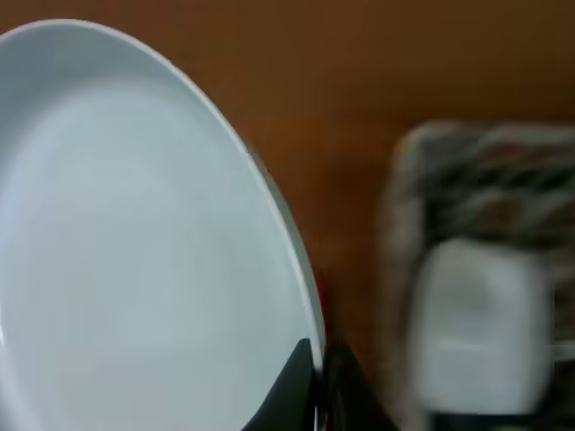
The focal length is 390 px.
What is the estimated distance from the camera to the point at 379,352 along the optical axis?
31.7 cm

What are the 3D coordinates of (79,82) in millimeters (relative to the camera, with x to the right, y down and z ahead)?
(-64, -42, 126)

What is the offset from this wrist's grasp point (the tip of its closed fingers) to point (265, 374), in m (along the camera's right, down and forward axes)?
(-0.014, 0.007, 0.008)

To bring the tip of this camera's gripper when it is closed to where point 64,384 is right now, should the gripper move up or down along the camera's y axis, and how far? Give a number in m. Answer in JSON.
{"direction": "down", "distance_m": 0.020}

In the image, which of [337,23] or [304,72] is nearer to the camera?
[337,23]

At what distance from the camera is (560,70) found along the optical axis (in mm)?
308

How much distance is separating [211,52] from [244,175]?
31.1cm

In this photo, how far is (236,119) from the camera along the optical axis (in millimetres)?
413

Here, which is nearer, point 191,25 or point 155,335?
point 155,335

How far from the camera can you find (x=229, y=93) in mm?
412

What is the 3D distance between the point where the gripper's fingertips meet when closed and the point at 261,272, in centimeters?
2.6

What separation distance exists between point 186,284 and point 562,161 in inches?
11.15

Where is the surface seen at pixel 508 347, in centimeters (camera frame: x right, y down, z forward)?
(11.9, 7.1, 19.8)

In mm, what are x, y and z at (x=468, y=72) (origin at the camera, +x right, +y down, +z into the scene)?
(161, -127, 329)

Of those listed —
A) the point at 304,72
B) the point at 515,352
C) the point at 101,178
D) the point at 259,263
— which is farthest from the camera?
the point at 304,72

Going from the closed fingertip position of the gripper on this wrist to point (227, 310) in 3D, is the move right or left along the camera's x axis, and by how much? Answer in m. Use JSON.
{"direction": "left", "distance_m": 0.025}

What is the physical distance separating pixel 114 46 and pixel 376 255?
28.0 centimetres

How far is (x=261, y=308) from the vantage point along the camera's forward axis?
10.4cm

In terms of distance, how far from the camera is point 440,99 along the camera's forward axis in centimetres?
33.9

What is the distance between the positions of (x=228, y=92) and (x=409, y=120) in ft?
0.62

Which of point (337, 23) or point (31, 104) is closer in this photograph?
point (31, 104)

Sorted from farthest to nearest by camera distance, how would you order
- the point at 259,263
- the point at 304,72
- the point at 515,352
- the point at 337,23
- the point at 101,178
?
the point at 304,72
the point at 337,23
the point at 515,352
the point at 101,178
the point at 259,263

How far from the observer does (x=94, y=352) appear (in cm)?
12.9

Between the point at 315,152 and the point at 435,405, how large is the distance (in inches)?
9.70

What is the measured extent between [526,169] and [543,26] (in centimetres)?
13.9

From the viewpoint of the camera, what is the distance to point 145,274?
0.12 meters

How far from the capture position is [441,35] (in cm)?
32.9
